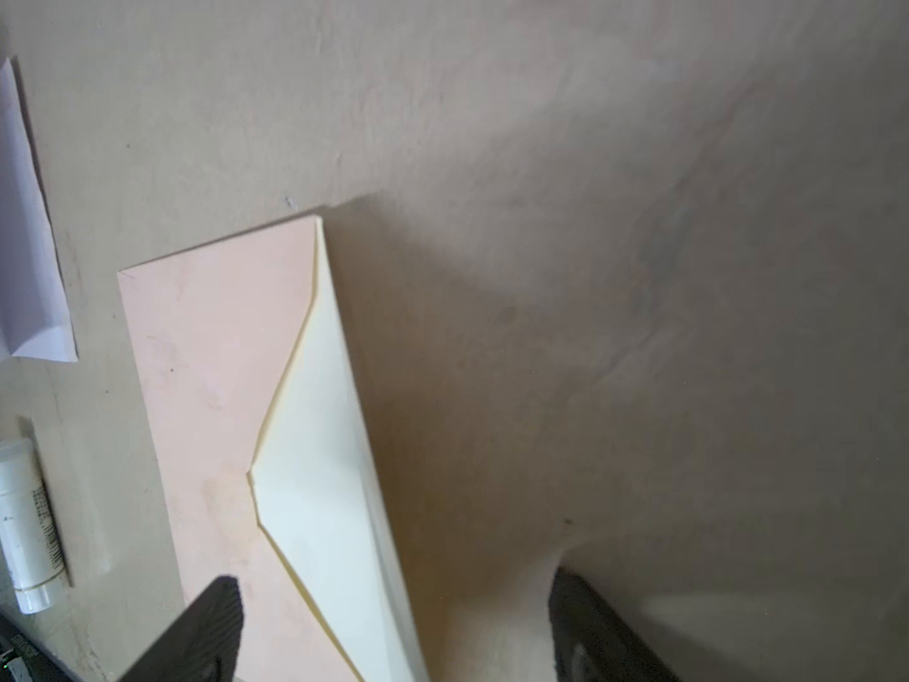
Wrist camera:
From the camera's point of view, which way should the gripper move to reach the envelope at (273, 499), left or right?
left

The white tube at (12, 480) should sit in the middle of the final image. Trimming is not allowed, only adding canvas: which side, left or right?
left

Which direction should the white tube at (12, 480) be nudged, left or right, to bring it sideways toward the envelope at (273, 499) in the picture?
right

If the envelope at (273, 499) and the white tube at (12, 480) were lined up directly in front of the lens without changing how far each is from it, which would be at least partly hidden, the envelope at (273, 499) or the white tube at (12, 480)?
the white tube

